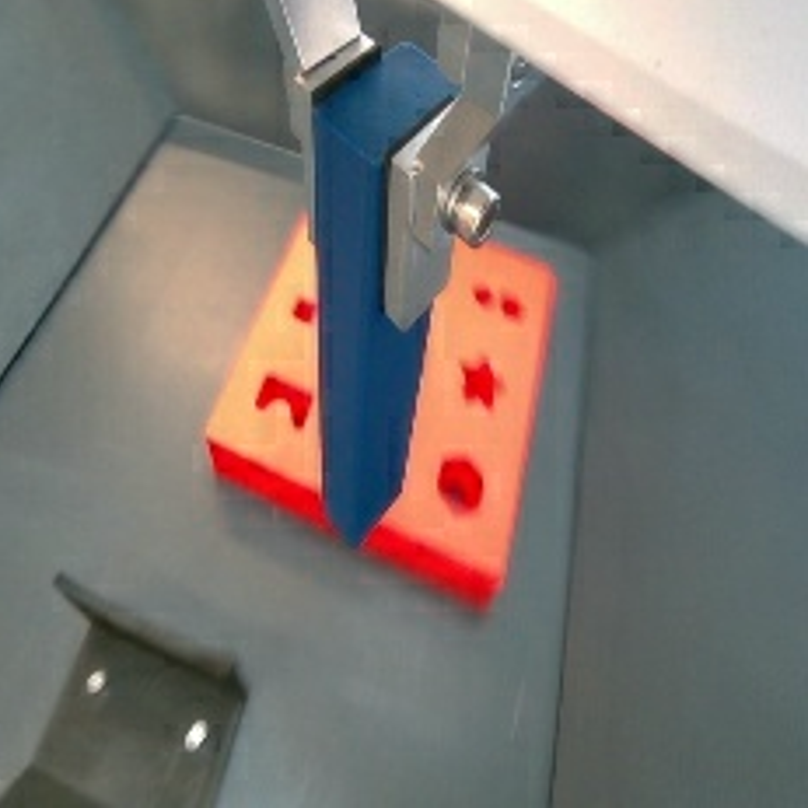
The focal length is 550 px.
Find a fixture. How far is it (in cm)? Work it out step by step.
Location: (131, 701)
Opposite edges: (60, 699), (229, 746)
Size in the image = √((229 − 60)² + (746 − 699)²) = 175 px
True size ≈ 11.8 cm
Depth = focal length × true size ÷ size in the image = 550 × 11.8 ÷ 175 = 37.1 cm
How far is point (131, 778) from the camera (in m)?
0.348
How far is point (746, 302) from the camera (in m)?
0.416
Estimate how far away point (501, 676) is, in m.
0.390
